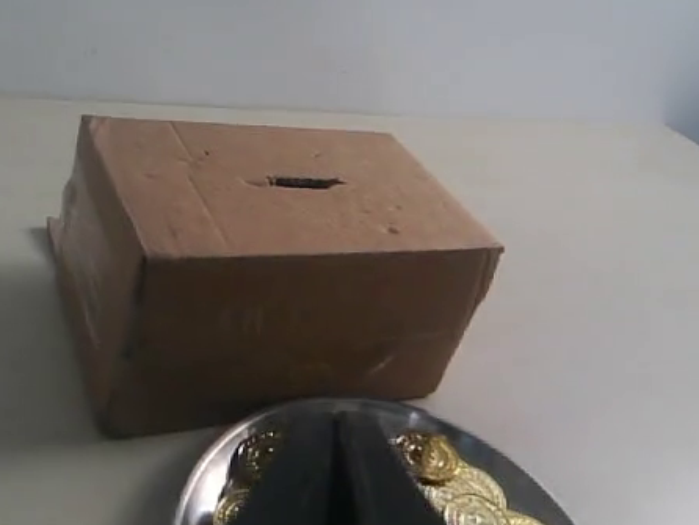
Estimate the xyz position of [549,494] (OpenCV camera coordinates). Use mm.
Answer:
(100, 117, 392)

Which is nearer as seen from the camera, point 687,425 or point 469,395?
point 469,395

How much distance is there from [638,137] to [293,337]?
30.17 inches

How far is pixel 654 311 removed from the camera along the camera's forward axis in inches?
24.13

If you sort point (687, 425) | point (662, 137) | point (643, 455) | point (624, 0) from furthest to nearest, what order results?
point (662, 137) > point (624, 0) > point (687, 425) > point (643, 455)

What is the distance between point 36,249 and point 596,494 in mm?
350

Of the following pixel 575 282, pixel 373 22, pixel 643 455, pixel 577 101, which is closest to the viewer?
pixel 643 455

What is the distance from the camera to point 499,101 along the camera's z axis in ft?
2.87

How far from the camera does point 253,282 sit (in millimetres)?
339

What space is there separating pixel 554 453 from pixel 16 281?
12.52 inches

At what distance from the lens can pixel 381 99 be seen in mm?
796

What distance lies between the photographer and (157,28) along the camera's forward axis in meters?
0.65

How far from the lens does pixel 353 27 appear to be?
2.392 feet

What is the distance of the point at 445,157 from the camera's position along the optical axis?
30.01 inches

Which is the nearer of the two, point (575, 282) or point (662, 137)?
point (575, 282)

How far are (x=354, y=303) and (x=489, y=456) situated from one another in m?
0.11

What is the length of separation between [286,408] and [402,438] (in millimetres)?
64

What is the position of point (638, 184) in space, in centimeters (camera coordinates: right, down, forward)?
(31.4, -8.5, 84.9)

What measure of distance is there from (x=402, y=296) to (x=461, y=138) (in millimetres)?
461

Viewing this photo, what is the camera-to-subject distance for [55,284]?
0.44 metres

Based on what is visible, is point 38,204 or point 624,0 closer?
point 38,204

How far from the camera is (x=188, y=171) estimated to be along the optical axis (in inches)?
14.92

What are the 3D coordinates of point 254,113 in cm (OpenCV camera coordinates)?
(-9.0, -14.1, 72.8)
